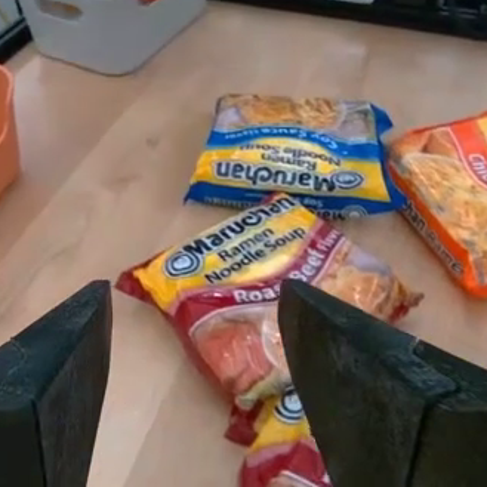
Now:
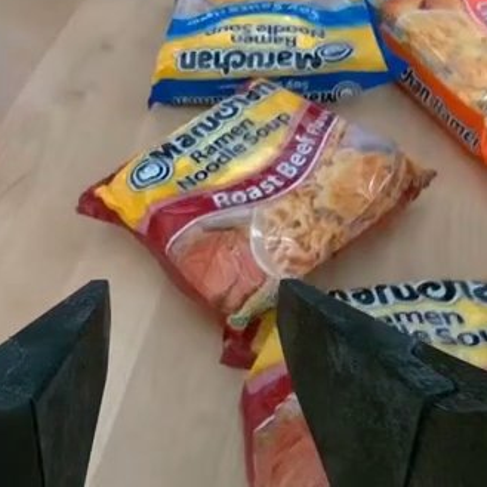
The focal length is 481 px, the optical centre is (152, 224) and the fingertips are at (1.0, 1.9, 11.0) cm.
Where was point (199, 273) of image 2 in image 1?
[215, 356]
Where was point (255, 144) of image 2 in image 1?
[273, 251]
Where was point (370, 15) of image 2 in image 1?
[380, 151]
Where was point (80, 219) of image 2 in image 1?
[117, 294]
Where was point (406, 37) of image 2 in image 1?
[408, 175]
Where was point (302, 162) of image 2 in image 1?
[312, 272]
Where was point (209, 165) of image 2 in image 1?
[233, 264]
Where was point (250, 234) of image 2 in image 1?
[262, 329]
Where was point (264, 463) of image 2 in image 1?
out of view
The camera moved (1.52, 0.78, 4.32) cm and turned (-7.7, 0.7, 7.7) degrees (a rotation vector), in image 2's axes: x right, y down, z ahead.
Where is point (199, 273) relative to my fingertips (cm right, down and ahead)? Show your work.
Same point in image 1: (215, 356)
Lens distortion: small
Corrected for the turn = (215, 356) rotated by (7.7, -0.7, -7.7) degrees = (220, 280)
Parallax in x = 220 - 199 = 21 px
Pixels from centre = 220 - 152 = 68 px
Depth = (focal length · move right - pixels from centre · move ahead) / parallax = (481 · 1.52 - 68 · 4.32) / 21 = (731.12 - 293.76) / 21 = 437.36 / 21 = 20.8 cm
Right of the camera = (x - centre x) · depth / focal length = (199 - 152) · 20.8 / 481 = 2.0 cm
Down from the camera = (y - centre y) · depth / focal length = (273 - 224) · 20.8 / 481 = 2.1 cm
Offset = (right, down, depth) - fingertips = (2.0, 2.1, 20.8) - (1.0, 1.9, 11.0) = (1.0, 0.2, 9.8) cm
Between the fingers? no
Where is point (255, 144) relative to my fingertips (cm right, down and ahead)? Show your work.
Same point in image 1: (273, 251)
Lens distortion: small
Corrected for the turn = (273, 251) rotated by (7.7, -0.7, -7.7) degrees = (265, 170)
Parallax in y = 170 - 144 = 26 px
Pixels from centre = 170 - 224 = -54 px
Depth = (focal length · move down - pixels from centre · move ahead) / parallax = (481 · 0.78 - (-54) · 4.32) / 26 = (375.18 - (-233.28)) / 26 = 608.46 / 26 = 23.4 cm
Right of the camera = (x - centre x) · depth / focal length = (255 - 152) · 23.4 / 481 = 5.0 cm
Down from the camera = (y - centre y) · depth / focal length = (144 - 224) · 23.4 / 481 = -3.9 cm
Offset = (right, down, depth) - fingertips = (5.0, -3.9, 23.4) - (1.0, 1.9, 11.0) = (4.0, -5.8, 12.4) cm
Between the fingers? no
